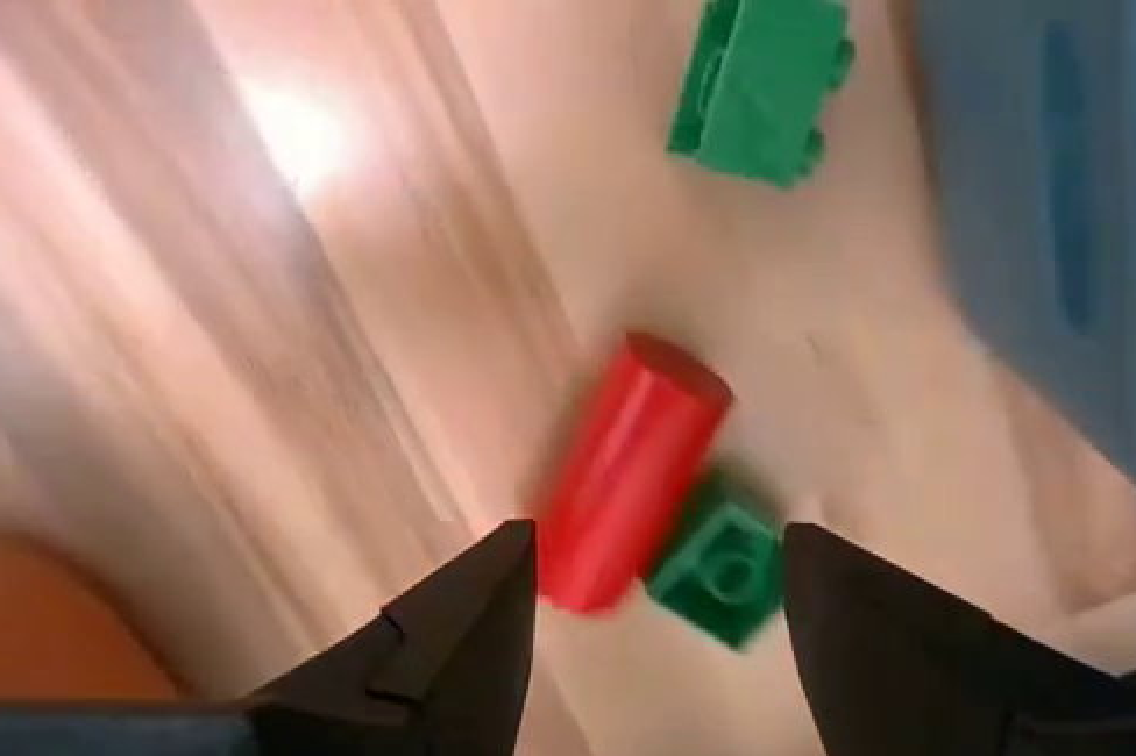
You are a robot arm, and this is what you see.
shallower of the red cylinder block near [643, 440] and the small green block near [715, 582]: The red cylinder block
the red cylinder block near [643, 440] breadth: 1 in
